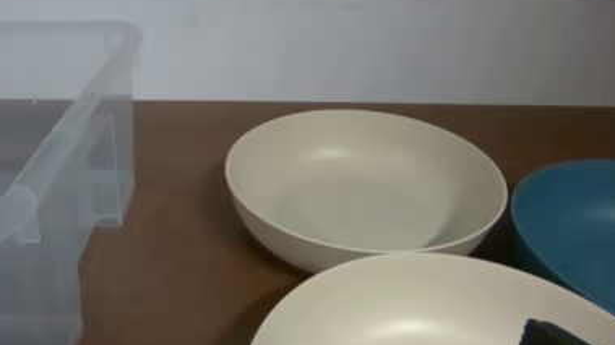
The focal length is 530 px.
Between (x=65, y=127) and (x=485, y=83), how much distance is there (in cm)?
51.7

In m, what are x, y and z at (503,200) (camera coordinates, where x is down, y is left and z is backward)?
(0.018, -0.129, -0.369)

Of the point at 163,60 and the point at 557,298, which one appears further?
the point at 163,60

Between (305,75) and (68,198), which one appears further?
(305,75)

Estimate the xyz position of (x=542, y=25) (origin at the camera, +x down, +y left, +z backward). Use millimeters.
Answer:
(-162, -254, -605)

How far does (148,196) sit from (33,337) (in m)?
0.212

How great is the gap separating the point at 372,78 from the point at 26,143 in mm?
381

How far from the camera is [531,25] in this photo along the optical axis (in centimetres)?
60.4

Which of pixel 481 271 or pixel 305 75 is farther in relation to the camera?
pixel 305 75

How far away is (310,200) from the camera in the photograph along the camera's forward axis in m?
0.441

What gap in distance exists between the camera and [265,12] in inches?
22.75

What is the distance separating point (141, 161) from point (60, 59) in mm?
119

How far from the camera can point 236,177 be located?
394 mm

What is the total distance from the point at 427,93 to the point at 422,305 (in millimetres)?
376

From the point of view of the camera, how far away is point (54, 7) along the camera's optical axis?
1.818ft

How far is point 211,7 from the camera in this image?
1.871 ft

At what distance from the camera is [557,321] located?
291 mm

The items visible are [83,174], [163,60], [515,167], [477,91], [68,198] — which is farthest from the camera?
[477,91]

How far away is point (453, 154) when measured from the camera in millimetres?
441

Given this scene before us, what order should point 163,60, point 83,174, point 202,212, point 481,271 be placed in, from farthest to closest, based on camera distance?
point 163,60, point 202,212, point 481,271, point 83,174

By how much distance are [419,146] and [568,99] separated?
287 millimetres

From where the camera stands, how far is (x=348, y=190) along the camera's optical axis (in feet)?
1.499

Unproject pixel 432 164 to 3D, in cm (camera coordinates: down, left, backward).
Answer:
(-0.7, -10.2, -45.4)
